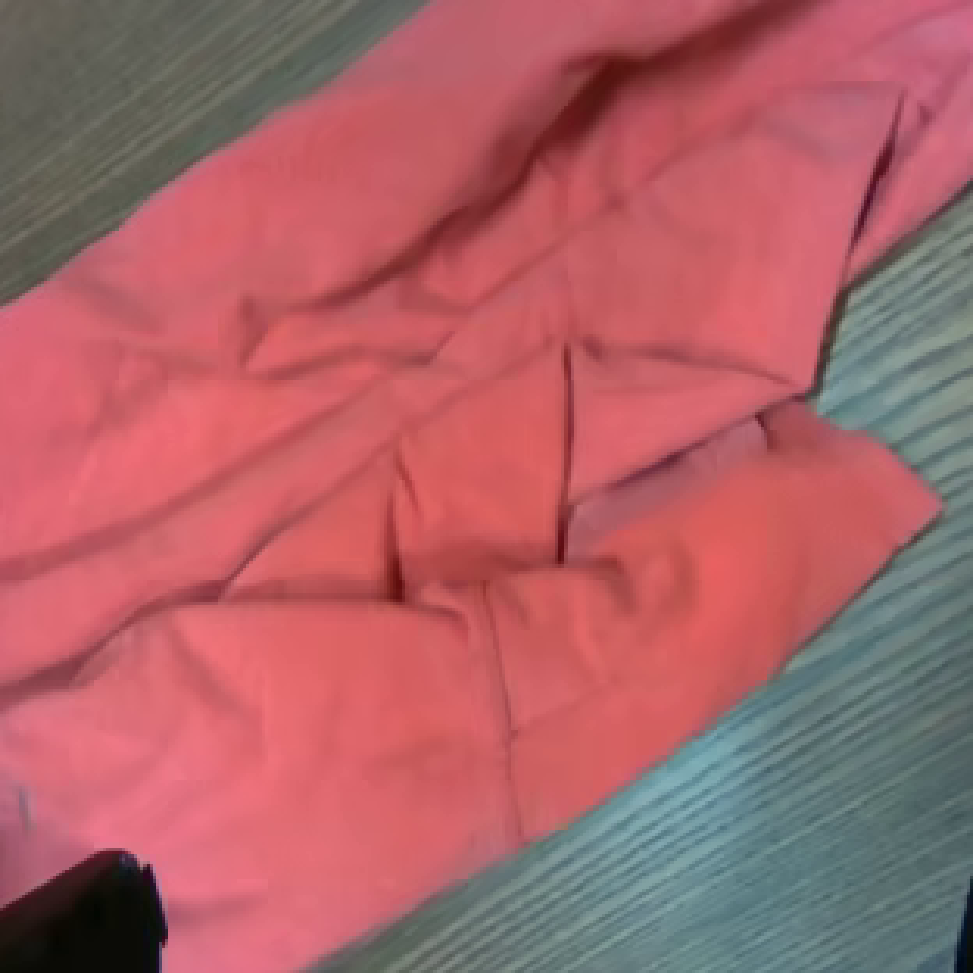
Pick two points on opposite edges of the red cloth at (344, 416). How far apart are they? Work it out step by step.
Real span ≈ 26.1 cm
Endpoints: (182, 179), (604, 797)
Span in the image = √((604 - 182)² + (797 - 179)²) = 748 px
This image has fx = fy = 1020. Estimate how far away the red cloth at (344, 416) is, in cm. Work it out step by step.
Depth = focal length · real span / span in the image = 1020 · 26.1 / 748 = 35.6 cm
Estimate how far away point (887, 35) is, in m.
0.304
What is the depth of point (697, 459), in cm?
32.1
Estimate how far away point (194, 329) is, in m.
0.358
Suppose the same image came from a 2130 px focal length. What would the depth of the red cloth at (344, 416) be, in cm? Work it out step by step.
Depth = focal length · real span / span in the image = 2130 · 26.1 / 748 = 74.3 cm
